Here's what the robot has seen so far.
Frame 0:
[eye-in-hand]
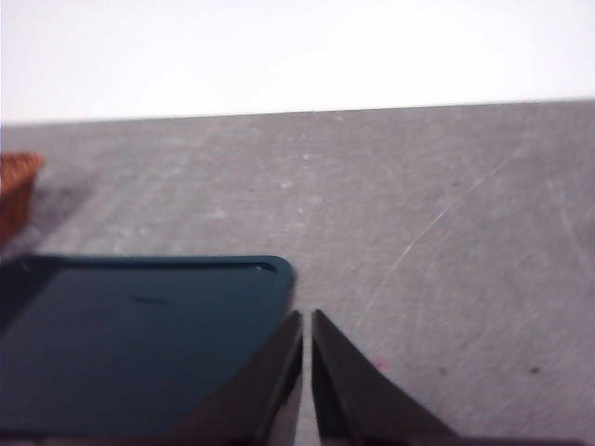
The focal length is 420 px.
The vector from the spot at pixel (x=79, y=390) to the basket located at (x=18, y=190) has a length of 243 mm.
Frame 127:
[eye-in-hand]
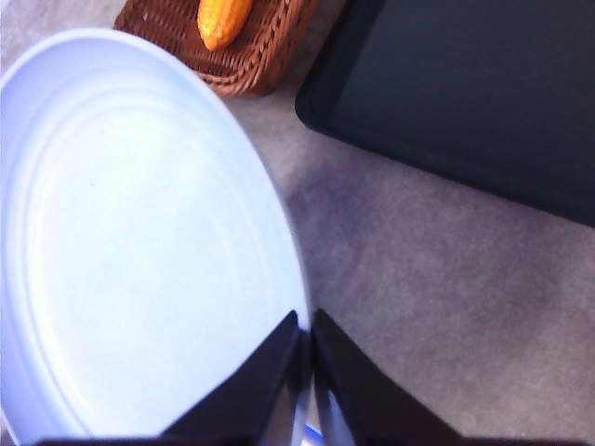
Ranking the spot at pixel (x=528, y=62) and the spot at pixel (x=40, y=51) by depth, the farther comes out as the spot at pixel (x=528, y=62).
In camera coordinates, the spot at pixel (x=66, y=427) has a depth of 189 mm.
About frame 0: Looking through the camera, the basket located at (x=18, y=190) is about 407 mm away.
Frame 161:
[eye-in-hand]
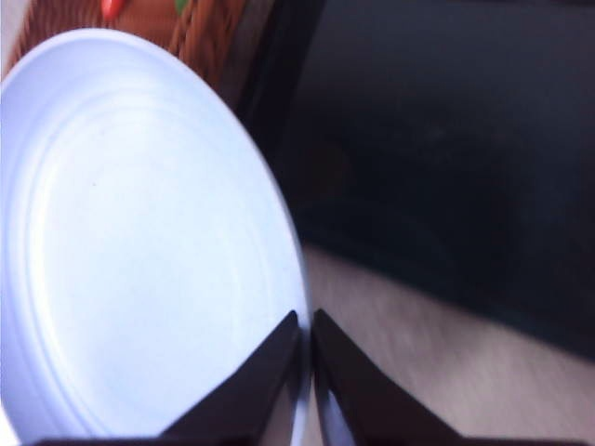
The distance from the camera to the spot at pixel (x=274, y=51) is 286 mm.
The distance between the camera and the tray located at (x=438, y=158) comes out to 220 mm.
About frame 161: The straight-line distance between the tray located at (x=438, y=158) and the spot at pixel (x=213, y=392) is 179 mm.
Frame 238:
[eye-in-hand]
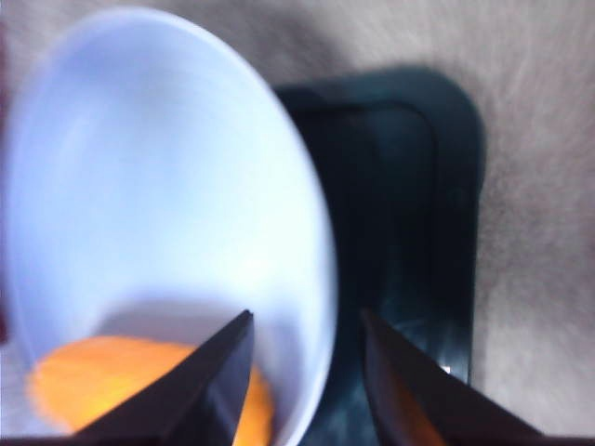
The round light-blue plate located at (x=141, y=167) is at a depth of 209 mm.
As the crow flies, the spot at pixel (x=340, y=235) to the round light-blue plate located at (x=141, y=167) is 112 mm.
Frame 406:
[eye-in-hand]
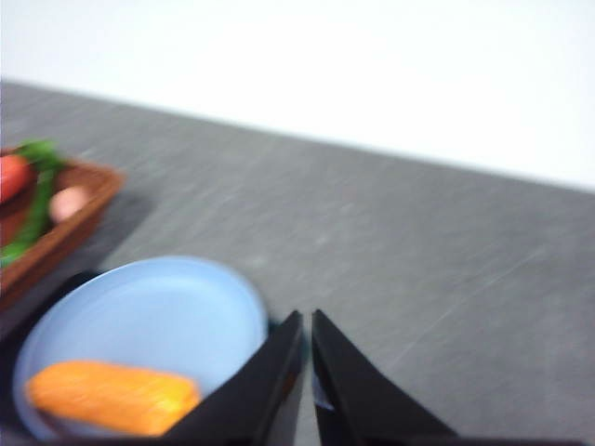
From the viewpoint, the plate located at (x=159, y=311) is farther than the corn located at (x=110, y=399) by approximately 115 mm.
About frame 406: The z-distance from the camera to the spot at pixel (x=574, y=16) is 574 mm.
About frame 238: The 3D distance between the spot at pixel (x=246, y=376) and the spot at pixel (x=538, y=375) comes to 90 mm.
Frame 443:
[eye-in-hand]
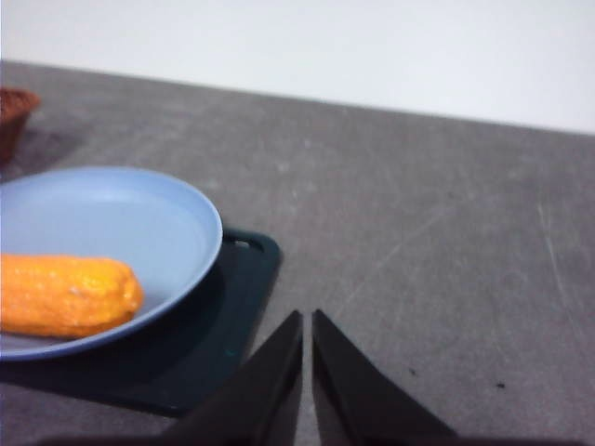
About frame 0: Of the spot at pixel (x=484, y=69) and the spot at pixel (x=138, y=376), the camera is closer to the spot at pixel (x=138, y=376).
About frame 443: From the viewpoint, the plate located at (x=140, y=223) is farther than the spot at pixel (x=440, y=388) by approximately 102 mm.
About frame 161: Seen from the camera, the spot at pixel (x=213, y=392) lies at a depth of 77 mm.
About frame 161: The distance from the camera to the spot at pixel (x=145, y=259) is 166 mm.
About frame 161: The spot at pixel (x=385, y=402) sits 74 mm from the camera.
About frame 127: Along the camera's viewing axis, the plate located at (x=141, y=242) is 168 mm out.
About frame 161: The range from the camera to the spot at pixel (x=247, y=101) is 289 mm.
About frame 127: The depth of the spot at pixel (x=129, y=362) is 178 mm.
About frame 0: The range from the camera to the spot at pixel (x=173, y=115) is 744 mm.
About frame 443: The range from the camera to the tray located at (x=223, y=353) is 253 mm.
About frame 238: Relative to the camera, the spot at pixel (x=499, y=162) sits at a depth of 133 mm.
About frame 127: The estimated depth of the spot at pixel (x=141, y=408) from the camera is 174 mm.
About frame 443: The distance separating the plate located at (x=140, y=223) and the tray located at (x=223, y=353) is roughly 156 mm.
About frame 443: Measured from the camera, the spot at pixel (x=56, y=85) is 653 mm away.
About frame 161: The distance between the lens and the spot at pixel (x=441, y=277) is 208 mm.
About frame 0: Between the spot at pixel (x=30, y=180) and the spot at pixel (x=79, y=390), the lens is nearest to the spot at pixel (x=79, y=390).
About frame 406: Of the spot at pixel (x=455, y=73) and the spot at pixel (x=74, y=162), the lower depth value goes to the spot at pixel (x=74, y=162).
